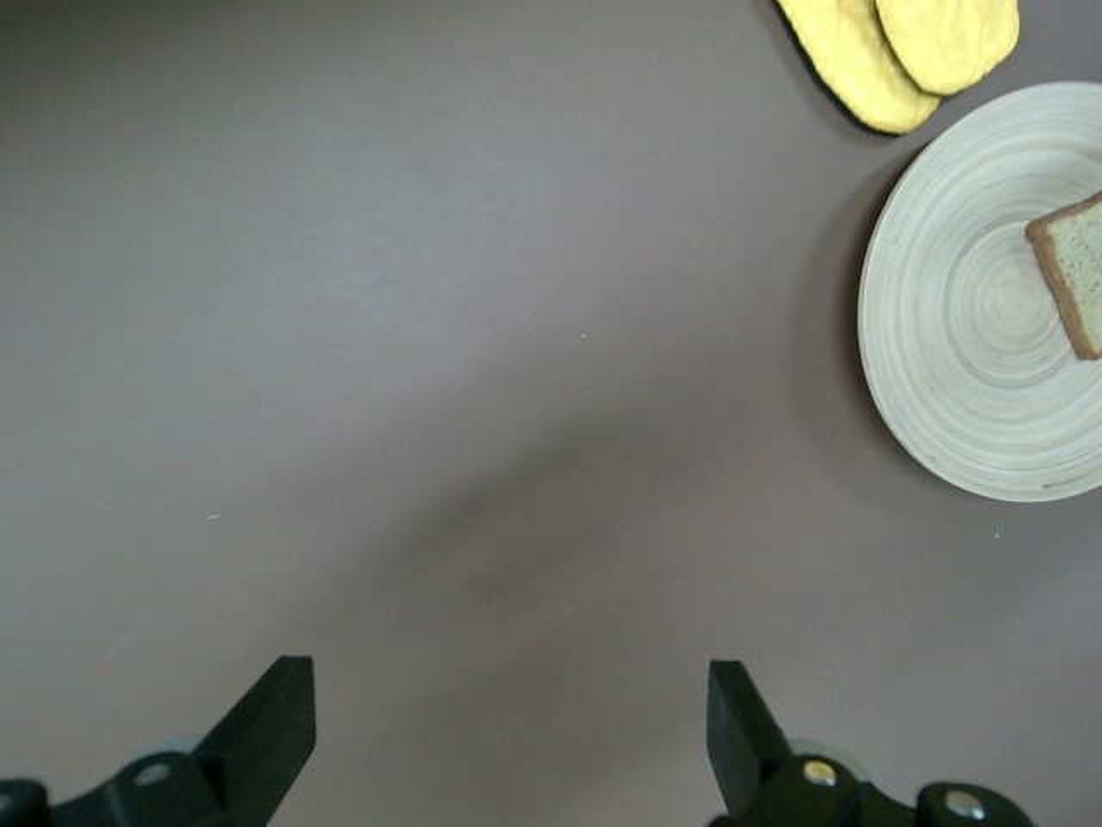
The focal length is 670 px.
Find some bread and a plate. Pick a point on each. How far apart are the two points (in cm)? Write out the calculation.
Bread: pixel (1064, 236), depth ~ 47.4 cm
Plate: pixel (982, 388), depth ~ 50.0 cm
Offset in the image plane ~ 11.5 cm
Depth offset = 50.0 - 47.4 = 2.6 cm
Straight-line distance = sqrt(offset in the image plane**2 + depth offset**2) = sqrt(11.5**2 + 2.6**2) = 11.8 cm
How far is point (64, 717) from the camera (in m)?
0.448
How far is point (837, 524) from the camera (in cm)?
51.7
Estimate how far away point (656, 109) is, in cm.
45.0
